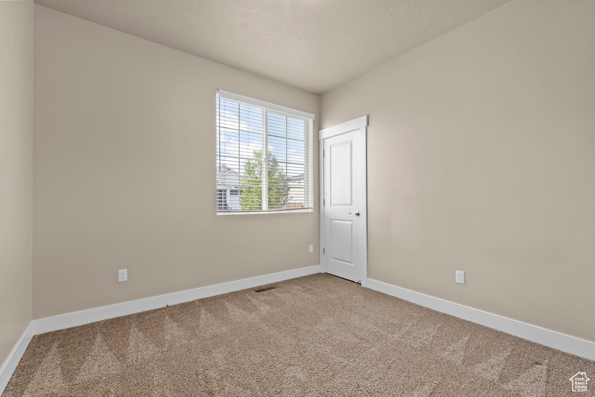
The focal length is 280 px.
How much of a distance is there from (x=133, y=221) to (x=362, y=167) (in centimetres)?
265

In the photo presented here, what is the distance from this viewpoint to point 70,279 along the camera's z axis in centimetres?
241

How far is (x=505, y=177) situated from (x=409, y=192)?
0.90 metres

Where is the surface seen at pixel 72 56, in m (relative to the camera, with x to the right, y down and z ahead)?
(-1.98, -1.25, 2.44)

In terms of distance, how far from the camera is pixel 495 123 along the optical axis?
237cm

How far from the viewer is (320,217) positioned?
4.21m

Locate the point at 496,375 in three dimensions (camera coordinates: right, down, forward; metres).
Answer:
(1.23, 1.09, 1.71)

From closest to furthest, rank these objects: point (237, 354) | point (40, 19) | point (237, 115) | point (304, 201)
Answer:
point (237, 354) < point (40, 19) < point (237, 115) < point (304, 201)

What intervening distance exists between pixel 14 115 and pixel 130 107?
945mm

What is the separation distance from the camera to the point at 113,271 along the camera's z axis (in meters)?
2.60

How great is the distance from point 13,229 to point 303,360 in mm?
2097

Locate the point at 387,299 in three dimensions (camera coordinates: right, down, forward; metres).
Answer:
(0.99, 1.11, 3.05)

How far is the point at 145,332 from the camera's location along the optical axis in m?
2.29

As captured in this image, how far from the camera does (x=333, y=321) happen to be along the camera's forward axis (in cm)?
248

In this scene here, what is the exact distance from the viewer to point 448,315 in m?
2.63

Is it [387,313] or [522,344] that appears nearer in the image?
[522,344]

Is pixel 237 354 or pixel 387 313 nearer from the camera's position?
pixel 237 354

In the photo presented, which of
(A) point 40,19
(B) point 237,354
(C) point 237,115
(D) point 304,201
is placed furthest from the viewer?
(D) point 304,201

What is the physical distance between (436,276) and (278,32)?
2857 mm

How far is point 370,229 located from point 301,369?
80.8 inches

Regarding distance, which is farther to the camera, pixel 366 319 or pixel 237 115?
pixel 237 115

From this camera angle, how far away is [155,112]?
2.84 m

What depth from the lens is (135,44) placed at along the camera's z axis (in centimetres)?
275
